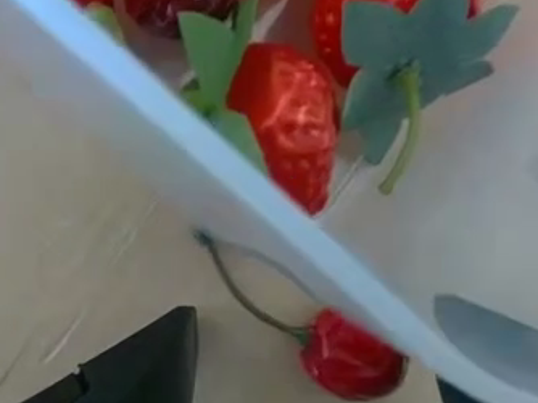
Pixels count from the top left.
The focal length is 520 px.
Relative to where the jaws point in the wrist view, the dark red cherry is 0.4 centimeters down.
Lining my fingers up with the dark red cherry takes a sideways move of 0.7 centimeters right.
